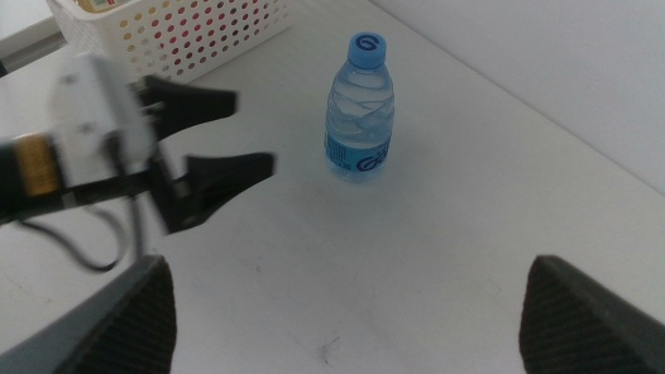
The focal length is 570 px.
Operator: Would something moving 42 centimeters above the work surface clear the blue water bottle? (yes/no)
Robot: Yes
